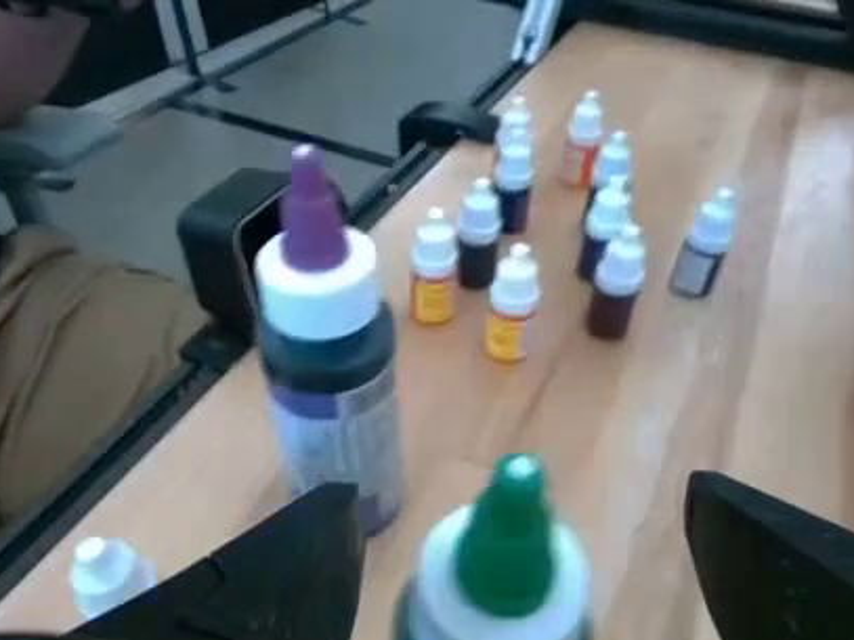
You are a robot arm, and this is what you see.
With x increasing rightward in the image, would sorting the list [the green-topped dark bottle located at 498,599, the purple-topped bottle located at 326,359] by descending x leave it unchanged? yes
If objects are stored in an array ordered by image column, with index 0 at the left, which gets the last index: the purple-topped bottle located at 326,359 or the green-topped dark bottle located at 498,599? the green-topped dark bottle
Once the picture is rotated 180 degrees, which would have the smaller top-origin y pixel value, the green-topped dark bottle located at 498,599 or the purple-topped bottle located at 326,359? the green-topped dark bottle
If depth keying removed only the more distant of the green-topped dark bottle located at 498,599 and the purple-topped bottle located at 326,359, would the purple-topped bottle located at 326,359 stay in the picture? no
